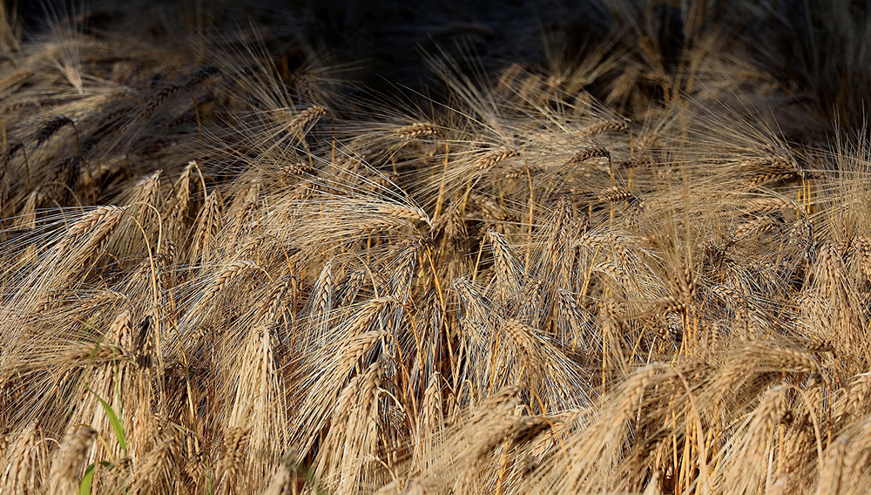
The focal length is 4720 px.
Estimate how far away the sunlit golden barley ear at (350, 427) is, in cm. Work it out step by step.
Edge pixels: (380, 361), (334, 493)
True size ≈ 13.7 cm
Apparent size = √((380 - 334)² + (493 - 361)²) = 140 px
Distance from the camera = focal length · true size / apparent size = 4720 · 13.7 / 140 = 461.9 cm
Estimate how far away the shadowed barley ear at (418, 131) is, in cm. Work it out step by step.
Edge pixels: (395, 133), (440, 132)
True size ≈ 4.7 cm
Apparent size = √((440 - 395)² + (133 - 132)²) = 45 px
Distance from the camera = focal length · true size / apparent size = 4720 · 4.7 / 45 = 493.0 cm
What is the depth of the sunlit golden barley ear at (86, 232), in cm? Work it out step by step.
Edge pixels: (105, 206), (71, 262)
True size ≈ 6.6 cm
Apparent size = √((105 - 71)² + (262 - 206)²) = 66 px
Distance from the camera = focal length · true size / apparent size = 4720 · 6.6 / 66 = 472.0 cm
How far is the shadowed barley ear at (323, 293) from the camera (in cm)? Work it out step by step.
Edge pixels: (327, 260), (320, 336)
True size ≈ 7.7 cm
Apparent size = √((327 - 320)² + (336 - 260)²) = 76 px
Distance from the camera = focal length · true size / apparent size = 4720 · 7.7 / 76 = 478.2 cm
